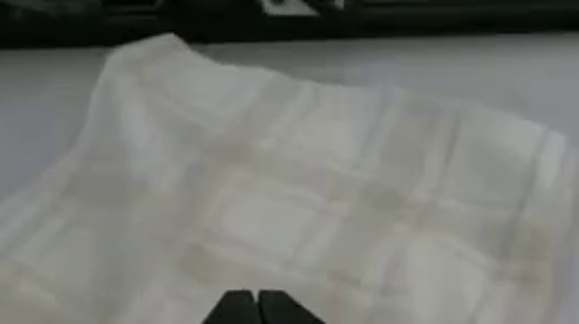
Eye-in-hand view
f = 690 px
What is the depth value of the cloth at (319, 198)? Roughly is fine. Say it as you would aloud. thirty-two centimetres
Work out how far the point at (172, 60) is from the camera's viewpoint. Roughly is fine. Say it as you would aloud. forty centimetres
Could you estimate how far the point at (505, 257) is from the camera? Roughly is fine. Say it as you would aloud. thirty centimetres
